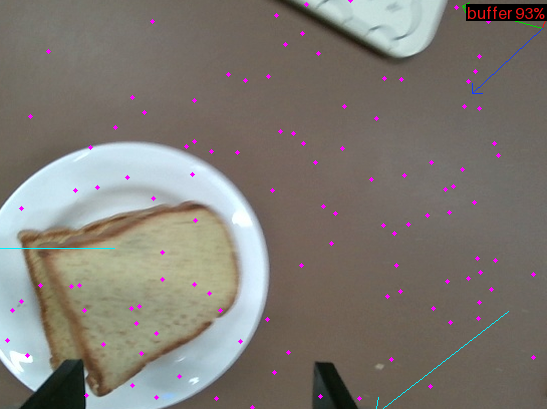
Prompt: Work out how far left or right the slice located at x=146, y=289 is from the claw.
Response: left: 49 mm

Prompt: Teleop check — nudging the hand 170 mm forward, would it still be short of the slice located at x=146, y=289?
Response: no

